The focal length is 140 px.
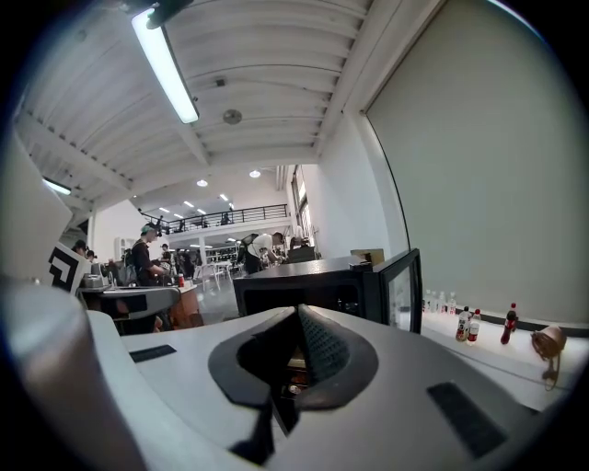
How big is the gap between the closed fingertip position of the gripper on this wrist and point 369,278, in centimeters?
21.1

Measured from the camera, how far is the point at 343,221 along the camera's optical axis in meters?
2.027

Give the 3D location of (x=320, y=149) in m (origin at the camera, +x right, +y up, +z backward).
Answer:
(0.443, 1.668, -2.313)

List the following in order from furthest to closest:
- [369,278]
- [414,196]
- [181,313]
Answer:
[181,313] > [414,196] > [369,278]

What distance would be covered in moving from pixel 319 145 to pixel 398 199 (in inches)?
68.88

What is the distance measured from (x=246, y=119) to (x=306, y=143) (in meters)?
1.210

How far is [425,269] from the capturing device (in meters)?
0.976

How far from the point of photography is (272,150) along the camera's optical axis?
2.346 metres

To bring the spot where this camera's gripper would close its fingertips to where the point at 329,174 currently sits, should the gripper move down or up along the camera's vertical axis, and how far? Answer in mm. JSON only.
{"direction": "up", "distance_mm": 1167}

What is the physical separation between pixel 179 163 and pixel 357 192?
3.197 metres

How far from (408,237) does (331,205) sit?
1429mm

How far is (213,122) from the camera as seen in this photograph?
4.963ft

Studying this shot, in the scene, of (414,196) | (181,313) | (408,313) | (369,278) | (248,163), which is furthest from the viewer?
(248,163)

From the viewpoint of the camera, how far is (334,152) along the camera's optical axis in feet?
6.308

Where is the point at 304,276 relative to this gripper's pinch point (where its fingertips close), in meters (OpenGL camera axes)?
(0.025, -0.042, -0.241)

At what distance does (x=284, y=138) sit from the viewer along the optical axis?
2.194 m

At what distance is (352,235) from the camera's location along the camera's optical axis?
181.2cm

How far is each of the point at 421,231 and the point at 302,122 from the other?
2.281 metres

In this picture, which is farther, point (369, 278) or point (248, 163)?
point (248, 163)

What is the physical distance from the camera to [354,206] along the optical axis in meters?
1.668

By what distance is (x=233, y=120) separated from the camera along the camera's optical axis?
1.218 meters

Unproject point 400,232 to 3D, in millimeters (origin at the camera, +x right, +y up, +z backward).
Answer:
(1010, 66, -1173)

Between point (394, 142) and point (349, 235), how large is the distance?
4.230 feet

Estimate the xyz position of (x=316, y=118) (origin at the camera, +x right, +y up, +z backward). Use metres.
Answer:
(0.308, 1.942, -1.813)

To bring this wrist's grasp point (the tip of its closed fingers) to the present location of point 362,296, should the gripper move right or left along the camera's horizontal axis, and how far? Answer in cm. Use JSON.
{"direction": "right", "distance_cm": 15.1}

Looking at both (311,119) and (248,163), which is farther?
(248,163)
